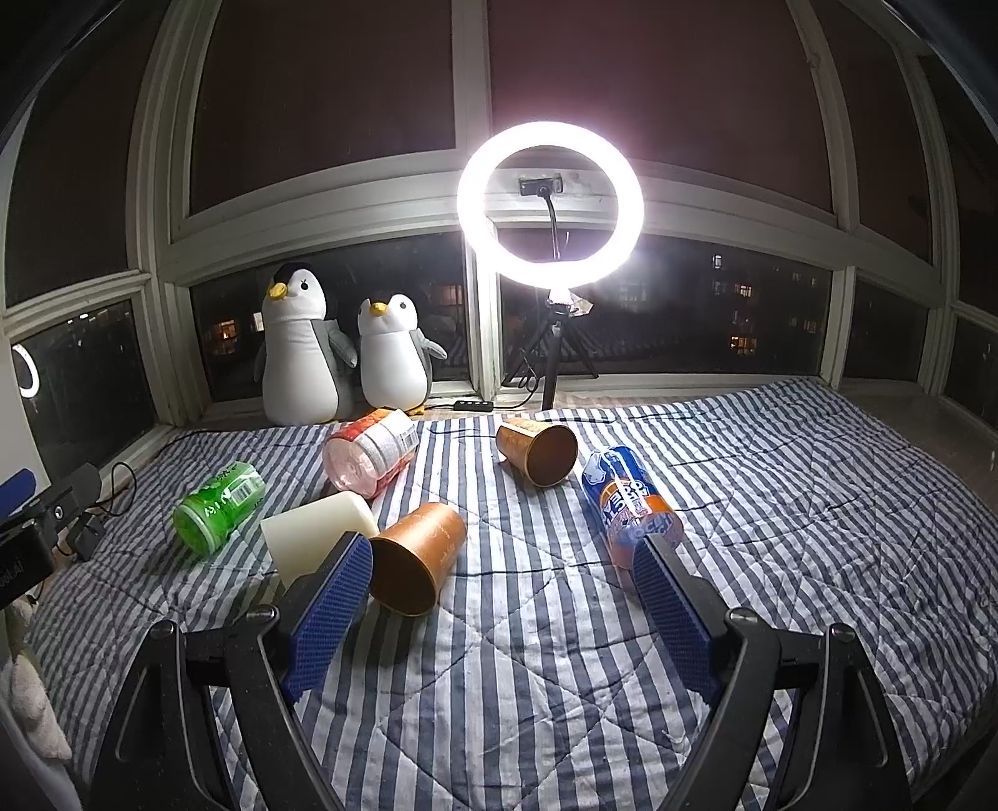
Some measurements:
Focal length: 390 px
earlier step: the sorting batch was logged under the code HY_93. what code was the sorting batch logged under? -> the sorting batch was logged under the code HY_93.
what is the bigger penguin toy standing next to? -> it's standing next to a smaller penguin toy.
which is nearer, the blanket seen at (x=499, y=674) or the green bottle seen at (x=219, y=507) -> the blanket
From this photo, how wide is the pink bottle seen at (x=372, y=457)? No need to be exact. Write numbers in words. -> eight centimetres
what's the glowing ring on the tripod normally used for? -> lighting up photos or videos
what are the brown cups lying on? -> they're lying on a striped quilted cover.
